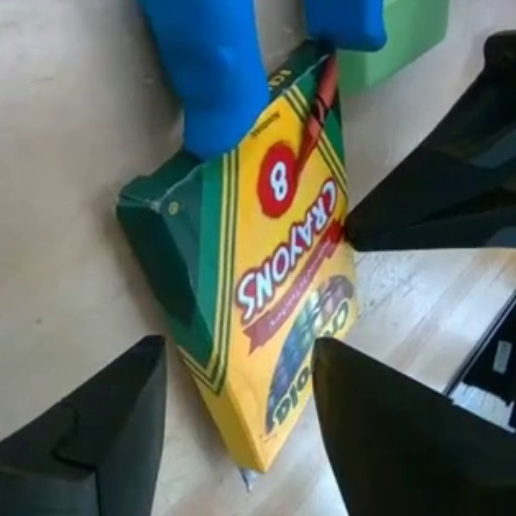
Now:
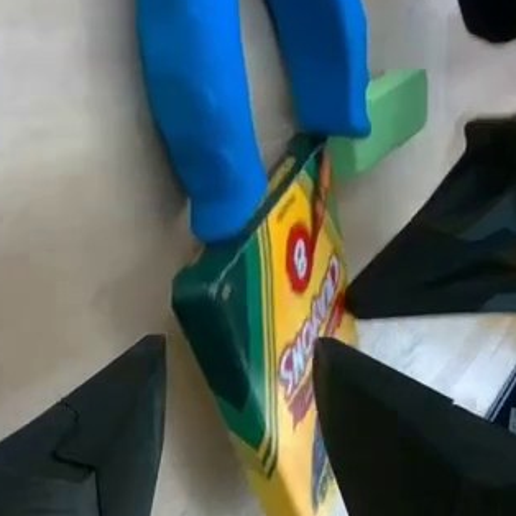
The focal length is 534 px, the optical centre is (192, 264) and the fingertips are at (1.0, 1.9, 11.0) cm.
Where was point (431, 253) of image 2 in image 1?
[439, 181]
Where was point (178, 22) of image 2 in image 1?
out of view
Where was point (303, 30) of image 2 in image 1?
out of view
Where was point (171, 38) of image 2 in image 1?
out of view
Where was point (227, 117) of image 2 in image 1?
[226, 14]
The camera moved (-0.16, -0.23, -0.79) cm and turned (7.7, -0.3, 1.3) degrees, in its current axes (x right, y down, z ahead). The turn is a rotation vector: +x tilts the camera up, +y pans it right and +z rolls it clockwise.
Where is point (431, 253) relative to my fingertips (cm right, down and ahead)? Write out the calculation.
Match in image 1: (439, 181)
Lens distortion: small
With the camera's turn undone = (439, 181) rotated by (-7.7, 0.3, -1.3) degrees = (438, 248)
Parallax in x = 438 - 431 = 7 px, too small to triangulate
Depth ≈ 16.4 cm
Right of the camera = (x - centre x) * depth / focal length = (431 - 192) * 16.4 / 534 = 7.3 cm
Down from the camera = (y - centre y) * depth / focal length = (253 - 264) * 16.4 / 534 = -0.3 cm
From the fingertips = (right, down, depth) - fingertips = (7.3, -0.3, 16.4) - (1.0, 1.9, 11.0) = (6.3, -2.2, 5.4) cm
Between the fingers? no
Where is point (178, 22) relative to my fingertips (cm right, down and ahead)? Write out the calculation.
Match in image 1: out of view, so can't triangulate
Depth ≈ 9.7 cm
Right of the camera = (x - centre x) * depth / focal length = (178 - 192) * 9.7 / 534 = -0.3 cm
Down from the camera = (y - centre y) * depth / focal length = (22 - 264) * 9.7 / 534 = -4.4 cm
From the fingertips = (right, down, depth) - fingertips = (-0.3, -4.4, 9.7) - (1.0, 1.9, 11.0) = (-1.3, -6.3, -1.3) cm
Between the fingers? no
